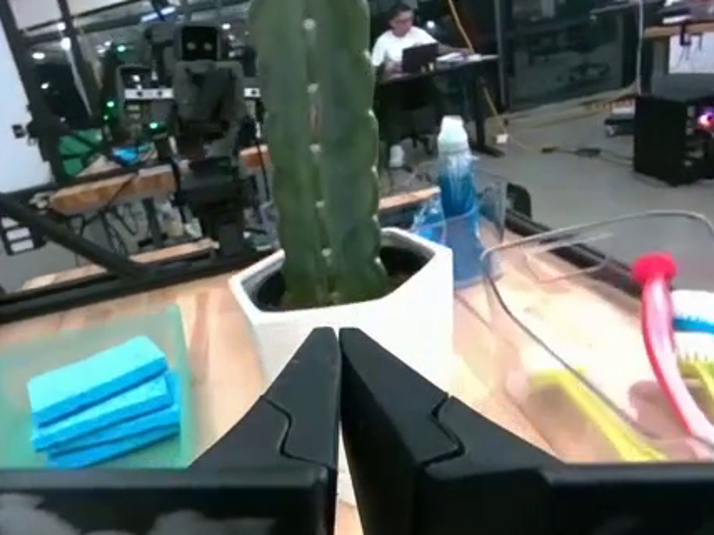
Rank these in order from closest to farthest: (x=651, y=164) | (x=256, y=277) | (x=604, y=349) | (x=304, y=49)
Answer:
(x=304, y=49), (x=256, y=277), (x=604, y=349), (x=651, y=164)

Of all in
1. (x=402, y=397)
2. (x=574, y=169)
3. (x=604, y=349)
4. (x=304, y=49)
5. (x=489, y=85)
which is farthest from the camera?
(x=489, y=85)

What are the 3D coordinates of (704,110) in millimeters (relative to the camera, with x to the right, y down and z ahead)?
(1914, -870, 3214)

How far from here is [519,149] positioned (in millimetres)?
4724

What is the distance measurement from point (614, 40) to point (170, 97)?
606.2cm

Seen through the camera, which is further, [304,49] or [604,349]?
[604,349]

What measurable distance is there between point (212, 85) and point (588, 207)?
305.9 cm

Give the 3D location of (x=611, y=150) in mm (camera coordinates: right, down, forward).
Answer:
(1857, -862, 4210)

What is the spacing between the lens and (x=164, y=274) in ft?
2.457

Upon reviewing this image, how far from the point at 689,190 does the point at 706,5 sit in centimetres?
134.2

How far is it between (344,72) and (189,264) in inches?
21.08

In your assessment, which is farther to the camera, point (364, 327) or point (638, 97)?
point (638, 97)

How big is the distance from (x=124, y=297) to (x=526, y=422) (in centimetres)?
56.1

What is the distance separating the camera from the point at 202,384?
1.622 ft

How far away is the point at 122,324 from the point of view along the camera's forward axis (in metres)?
0.648

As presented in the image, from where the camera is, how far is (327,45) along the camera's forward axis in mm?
282

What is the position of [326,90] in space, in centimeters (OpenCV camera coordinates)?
(-1.7, -9.4, 28.8)

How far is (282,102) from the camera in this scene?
0.298 metres

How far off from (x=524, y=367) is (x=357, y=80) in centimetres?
27.2

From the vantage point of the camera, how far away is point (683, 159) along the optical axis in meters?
3.292

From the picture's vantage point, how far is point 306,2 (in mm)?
273

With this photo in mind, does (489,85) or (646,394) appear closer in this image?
(646,394)

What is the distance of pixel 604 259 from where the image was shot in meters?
0.600
